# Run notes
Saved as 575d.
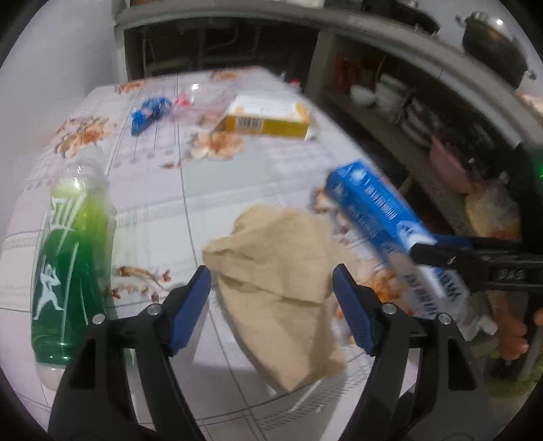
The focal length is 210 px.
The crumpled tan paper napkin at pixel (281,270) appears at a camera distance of 13 centimetres.
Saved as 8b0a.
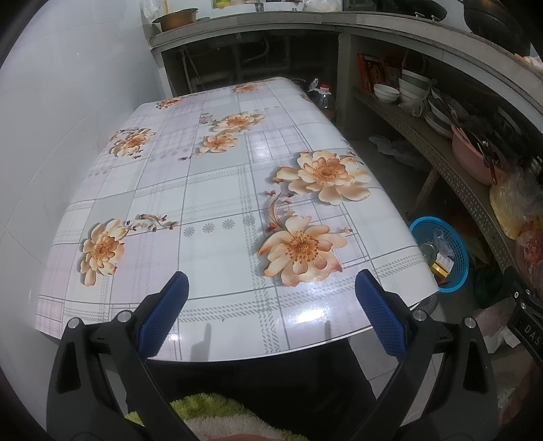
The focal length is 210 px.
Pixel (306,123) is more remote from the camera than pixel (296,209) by 13 centimetres.
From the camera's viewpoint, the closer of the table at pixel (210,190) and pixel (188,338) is pixel (188,338).
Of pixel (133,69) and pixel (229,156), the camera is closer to pixel (229,156).
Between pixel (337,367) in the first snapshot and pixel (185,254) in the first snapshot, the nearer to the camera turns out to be pixel (337,367) in the first snapshot.
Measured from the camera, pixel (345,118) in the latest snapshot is 104 centimetres away.
